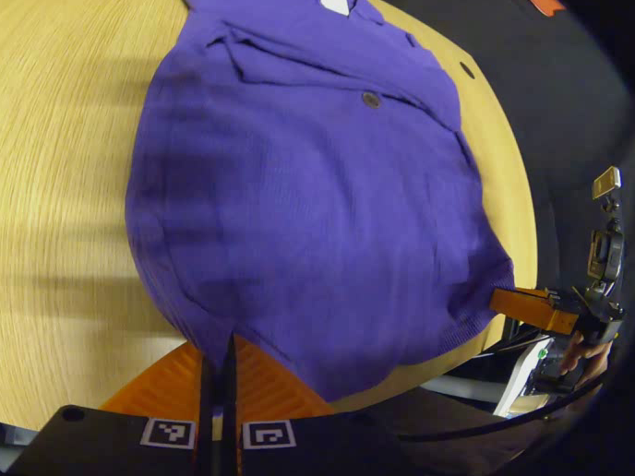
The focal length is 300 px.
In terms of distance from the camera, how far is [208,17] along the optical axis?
212 mm

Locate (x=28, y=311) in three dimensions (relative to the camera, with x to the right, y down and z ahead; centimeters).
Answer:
(-18.1, 6.1, 11.7)

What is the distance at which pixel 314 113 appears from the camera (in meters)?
0.245

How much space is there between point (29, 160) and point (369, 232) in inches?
10.98

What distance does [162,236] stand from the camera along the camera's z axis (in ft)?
0.543

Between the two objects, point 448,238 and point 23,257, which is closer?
point 23,257

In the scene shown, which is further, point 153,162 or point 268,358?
point 153,162

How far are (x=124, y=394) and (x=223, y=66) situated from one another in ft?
0.899

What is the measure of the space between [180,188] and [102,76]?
145 mm

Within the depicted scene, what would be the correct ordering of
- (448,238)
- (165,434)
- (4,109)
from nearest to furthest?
(165,434) < (4,109) < (448,238)

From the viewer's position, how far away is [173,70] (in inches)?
7.31

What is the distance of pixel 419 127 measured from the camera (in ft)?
1.094

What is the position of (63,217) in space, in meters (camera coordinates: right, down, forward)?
(-0.164, -0.015, 0.140)

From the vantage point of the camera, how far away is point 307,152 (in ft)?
0.758

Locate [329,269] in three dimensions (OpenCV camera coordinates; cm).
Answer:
(0.9, 2.7, 22.4)

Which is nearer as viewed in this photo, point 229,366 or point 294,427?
point 294,427

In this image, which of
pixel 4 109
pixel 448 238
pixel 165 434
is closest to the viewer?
pixel 165 434

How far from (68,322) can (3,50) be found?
0.323m

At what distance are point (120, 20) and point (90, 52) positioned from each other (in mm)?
67

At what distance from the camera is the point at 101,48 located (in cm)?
16.3

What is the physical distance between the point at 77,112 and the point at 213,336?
21.3 cm

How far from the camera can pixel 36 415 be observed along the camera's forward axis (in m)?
0.100

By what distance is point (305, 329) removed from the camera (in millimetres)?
209
